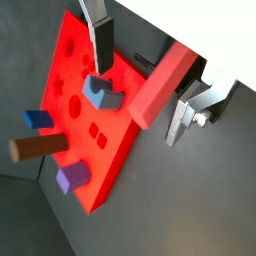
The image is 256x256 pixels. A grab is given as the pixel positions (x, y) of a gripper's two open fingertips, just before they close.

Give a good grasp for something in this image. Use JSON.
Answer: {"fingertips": [[39, 98], [42, 139]]}

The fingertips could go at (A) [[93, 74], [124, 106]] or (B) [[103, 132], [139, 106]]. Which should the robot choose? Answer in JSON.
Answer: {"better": "A", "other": "misses"}

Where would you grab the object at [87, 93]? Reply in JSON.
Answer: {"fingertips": [[99, 111], [112, 75]]}

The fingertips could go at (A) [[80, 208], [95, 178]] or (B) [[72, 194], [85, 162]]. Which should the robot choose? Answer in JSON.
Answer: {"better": "B", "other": "misses"}

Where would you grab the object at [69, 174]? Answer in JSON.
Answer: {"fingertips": [[75, 197], [79, 152]]}

